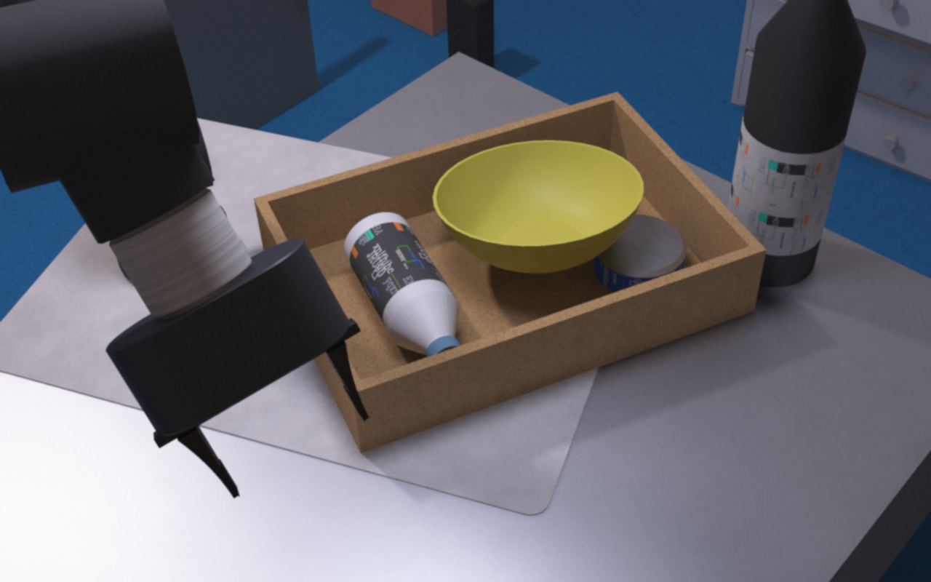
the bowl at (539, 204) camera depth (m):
1.2
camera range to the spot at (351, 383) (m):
0.6
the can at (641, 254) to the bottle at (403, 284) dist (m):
0.2
